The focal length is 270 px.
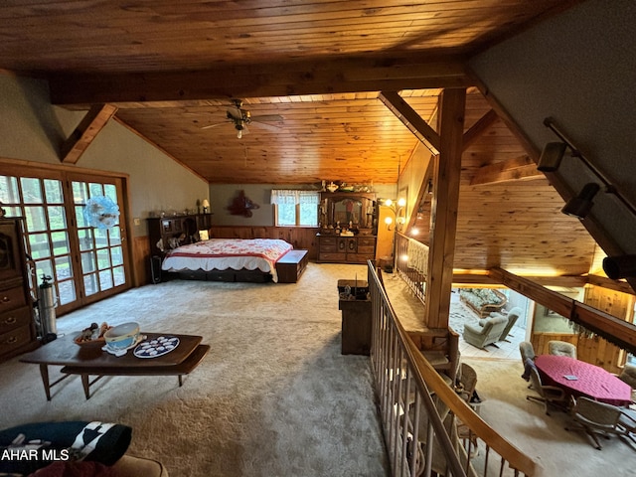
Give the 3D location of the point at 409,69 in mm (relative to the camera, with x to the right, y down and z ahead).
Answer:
(863, -1591, 2506)

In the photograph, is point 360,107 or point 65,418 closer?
point 65,418

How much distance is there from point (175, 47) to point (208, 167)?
453 cm

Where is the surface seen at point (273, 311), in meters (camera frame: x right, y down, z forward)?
(-0.64, 1.05, 3.85)

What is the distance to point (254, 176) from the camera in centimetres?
707

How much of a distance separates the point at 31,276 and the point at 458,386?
5.13 m

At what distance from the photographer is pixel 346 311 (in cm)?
275

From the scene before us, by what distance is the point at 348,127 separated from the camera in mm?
4602

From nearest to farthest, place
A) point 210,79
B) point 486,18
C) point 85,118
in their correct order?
point 486,18, point 210,79, point 85,118

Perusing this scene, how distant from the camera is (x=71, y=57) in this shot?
2512mm

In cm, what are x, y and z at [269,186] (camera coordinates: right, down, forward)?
(-136, -147, 751)

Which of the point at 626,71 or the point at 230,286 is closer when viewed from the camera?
the point at 626,71

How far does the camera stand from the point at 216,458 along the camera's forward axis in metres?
1.64

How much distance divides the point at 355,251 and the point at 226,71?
5.04 m

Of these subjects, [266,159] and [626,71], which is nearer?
[626,71]

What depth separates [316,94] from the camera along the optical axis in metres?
2.70

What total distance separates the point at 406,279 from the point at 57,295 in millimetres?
5089

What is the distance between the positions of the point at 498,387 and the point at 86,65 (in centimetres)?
691

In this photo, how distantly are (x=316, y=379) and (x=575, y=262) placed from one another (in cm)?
582

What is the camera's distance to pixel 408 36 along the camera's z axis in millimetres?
2135

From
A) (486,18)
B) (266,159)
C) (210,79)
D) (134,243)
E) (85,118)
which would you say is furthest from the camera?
(266,159)

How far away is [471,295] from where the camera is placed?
29.4 ft

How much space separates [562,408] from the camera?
377 centimetres
